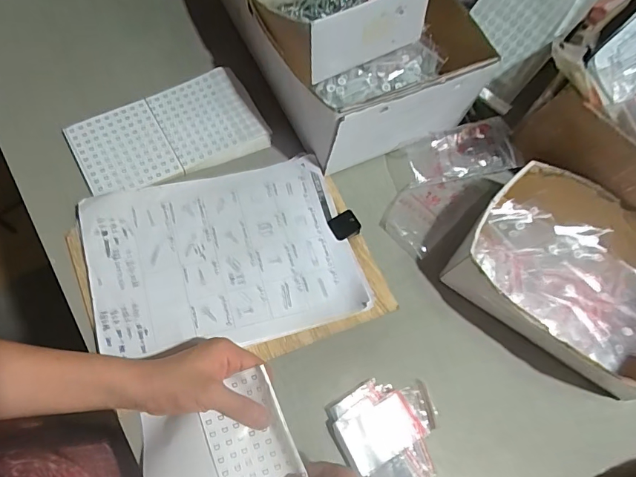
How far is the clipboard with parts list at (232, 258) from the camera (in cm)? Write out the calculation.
Edges: (81, 296), (364, 244)
Actual span: about 32.8 cm
Apparent span = sqrt((364 - 81)^2 + (296 - 244)^2) = 288 px
Focal length: about 420 px
Distance from the camera = focal length * actual span / apparent span = 420 * 32.8 / 288 = 47.8 cm
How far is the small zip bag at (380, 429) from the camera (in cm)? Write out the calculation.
Edges: (342, 456), (412, 406)
Actual span: about 8.7 cm
Apparent span = sqrt((412 - 342)^2 + (456 - 406)^2) = 86 px
Distance from the camera = focal length * actual span / apparent span = 420 * 8.7 / 86 = 42.5 cm
